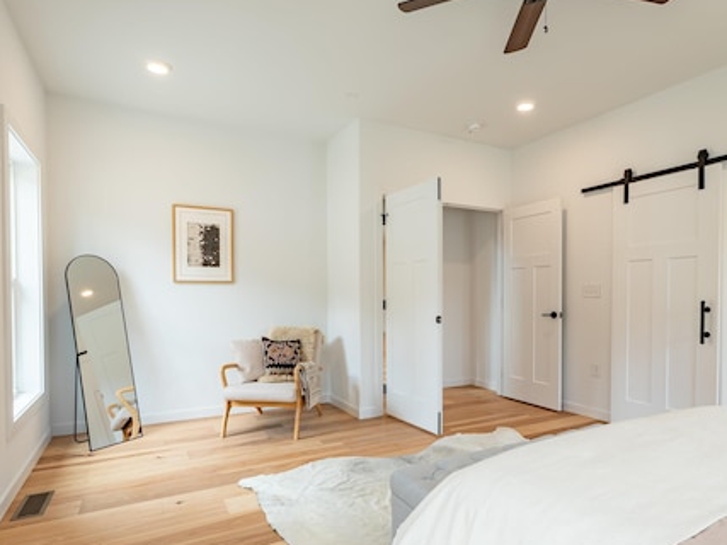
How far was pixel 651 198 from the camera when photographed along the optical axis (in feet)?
12.0

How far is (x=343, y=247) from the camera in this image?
455 centimetres

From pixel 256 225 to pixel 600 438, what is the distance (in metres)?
3.83

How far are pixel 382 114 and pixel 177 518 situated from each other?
3.47 meters

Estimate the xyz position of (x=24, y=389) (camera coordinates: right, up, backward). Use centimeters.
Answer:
(-240, -84, -337)

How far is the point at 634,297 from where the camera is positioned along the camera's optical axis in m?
3.73

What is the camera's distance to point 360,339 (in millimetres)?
4230

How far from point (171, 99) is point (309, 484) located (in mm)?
3244

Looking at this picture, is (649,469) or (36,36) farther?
(36,36)

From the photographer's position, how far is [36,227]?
3.48 m

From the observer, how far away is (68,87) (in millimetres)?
3871

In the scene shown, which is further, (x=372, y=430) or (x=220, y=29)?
(x=372, y=430)

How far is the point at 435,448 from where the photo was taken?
3.07 m

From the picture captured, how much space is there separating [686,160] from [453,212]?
270 cm

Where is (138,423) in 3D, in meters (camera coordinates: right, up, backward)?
(-1.85, -1.26, -3.84)

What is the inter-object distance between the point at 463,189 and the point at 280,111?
1957 mm

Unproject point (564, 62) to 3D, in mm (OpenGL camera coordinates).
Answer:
(1425, 1468, -3222)

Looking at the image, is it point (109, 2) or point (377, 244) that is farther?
point (377, 244)

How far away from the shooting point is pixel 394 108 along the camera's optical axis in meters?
4.07

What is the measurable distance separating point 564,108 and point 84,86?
3.94 meters

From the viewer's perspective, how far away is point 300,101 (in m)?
3.97

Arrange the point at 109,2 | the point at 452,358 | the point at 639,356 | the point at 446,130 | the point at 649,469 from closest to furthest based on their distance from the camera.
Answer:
the point at 649,469, the point at 109,2, the point at 639,356, the point at 446,130, the point at 452,358

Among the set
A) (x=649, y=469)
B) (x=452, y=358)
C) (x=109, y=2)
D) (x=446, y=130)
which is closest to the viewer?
(x=649, y=469)
